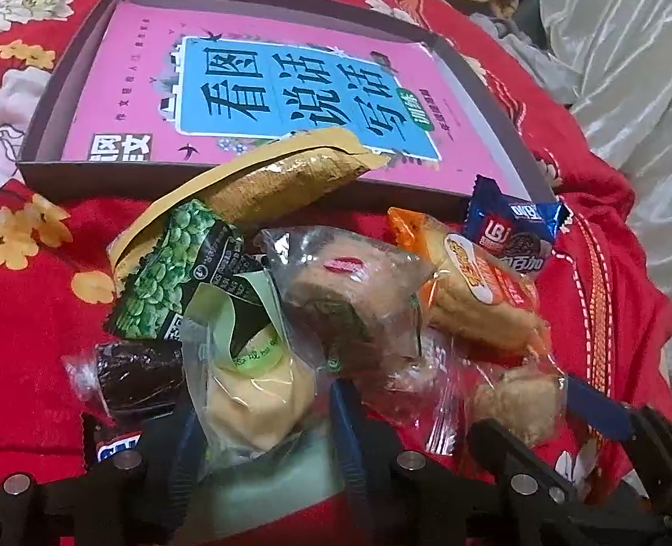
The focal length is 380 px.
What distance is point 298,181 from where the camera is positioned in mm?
122

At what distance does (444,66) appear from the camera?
31.8 centimetres

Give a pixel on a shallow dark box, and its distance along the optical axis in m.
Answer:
(66, 169), 0.112 m

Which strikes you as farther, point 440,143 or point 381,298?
point 440,143

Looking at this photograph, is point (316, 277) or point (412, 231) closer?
point (316, 277)

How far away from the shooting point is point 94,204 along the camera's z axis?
0.404 ft

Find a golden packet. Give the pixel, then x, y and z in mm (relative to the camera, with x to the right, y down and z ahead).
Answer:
(282, 181), at (-17, -30, 121)

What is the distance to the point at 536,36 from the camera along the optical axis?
1.340 meters

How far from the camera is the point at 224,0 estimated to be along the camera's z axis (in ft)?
0.820

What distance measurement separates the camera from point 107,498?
5.4 cm

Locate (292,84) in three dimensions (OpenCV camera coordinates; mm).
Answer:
(-25, -124, 228)

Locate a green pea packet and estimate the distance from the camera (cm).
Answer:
(171,268), 10.6 cm

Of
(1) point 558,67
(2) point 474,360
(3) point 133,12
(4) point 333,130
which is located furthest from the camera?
(1) point 558,67

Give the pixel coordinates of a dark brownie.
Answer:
(140,373)

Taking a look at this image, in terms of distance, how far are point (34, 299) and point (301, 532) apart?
0.426 feet

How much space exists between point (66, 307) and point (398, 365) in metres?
0.125

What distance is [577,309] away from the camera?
0.750 feet

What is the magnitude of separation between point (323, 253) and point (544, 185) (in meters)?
0.207

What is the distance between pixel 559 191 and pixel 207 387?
35.4cm

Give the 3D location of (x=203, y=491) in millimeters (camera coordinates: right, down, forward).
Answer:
(-42, 73, 107)

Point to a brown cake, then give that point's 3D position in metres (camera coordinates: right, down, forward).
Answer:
(350, 299), at (0.004, 0.007, 0.107)

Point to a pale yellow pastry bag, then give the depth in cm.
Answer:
[251,398], 9.4 cm

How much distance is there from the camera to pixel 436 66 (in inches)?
12.46
